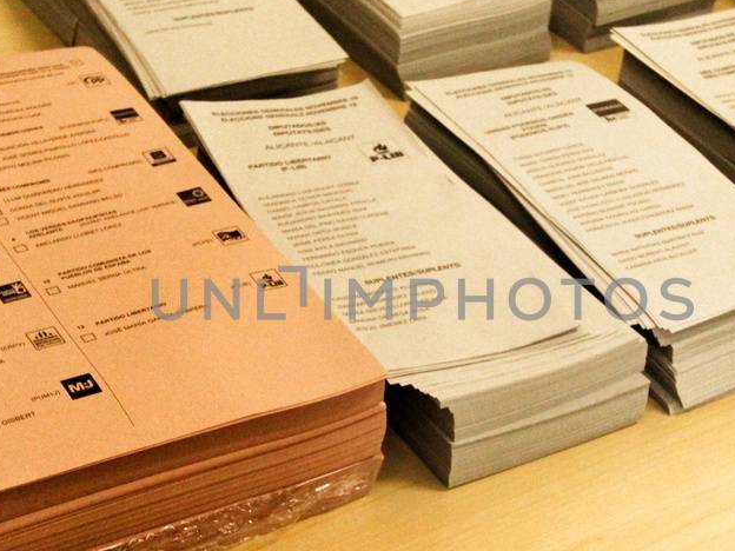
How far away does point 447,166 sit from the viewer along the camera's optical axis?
1.12 meters

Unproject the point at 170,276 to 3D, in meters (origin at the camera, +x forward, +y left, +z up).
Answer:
(0.90, 0.11, 0.00)

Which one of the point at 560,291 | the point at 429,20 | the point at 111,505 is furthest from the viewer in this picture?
the point at 429,20

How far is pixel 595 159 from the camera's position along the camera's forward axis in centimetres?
112

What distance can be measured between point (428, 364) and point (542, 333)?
8 cm

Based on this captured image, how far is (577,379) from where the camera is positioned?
0.94 meters

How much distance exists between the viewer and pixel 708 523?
928 millimetres

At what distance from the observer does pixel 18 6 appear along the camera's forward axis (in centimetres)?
136

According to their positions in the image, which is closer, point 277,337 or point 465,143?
point 277,337

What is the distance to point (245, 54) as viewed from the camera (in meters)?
1.17

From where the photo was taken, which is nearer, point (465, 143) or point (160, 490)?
point (160, 490)

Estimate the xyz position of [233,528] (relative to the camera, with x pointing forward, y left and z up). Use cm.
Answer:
(87, 7, -14)

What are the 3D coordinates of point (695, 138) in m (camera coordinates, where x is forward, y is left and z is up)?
(1.21, -0.25, 0.11)

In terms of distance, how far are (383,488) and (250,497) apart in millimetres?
100

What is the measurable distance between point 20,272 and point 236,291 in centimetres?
12

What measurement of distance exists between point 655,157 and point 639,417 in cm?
22

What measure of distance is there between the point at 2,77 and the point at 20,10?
1.03 feet

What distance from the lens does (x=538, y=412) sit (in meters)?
0.94

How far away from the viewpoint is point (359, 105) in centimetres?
115

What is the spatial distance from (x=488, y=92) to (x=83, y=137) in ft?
1.04

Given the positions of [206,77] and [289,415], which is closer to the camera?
[289,415]

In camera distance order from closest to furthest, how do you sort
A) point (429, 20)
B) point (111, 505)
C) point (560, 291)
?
point (111, 505) < point (560, 291) < point (429, 20)

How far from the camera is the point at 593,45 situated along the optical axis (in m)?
1.36
